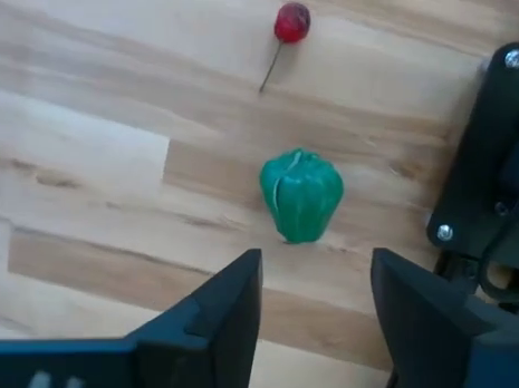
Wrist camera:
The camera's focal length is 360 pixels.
From the fingertips, the distance to the small dark red round fruit comes to one hundred fifty-five millimetres.
The camera sees the green toy pepper at a depth of two hundred six millimetres.
The side-to-side move that centers the gripper on the green toy pepper is two millimetres left.
